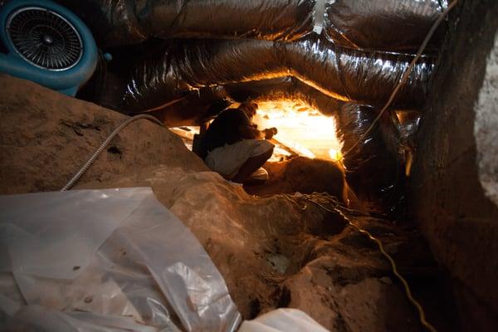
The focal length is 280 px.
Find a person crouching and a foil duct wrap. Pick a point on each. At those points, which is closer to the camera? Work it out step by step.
Person crouching: pixel (238, 145), depth ≈ 331.3 cm
Foil duct wrap: pixel (275, 63), depth ≈ 268.2 cm
Comparison: 268.2 < 331.3
Closer: foil duct wrap
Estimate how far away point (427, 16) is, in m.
2.032
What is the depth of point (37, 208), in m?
1.587
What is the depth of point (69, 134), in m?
2.230
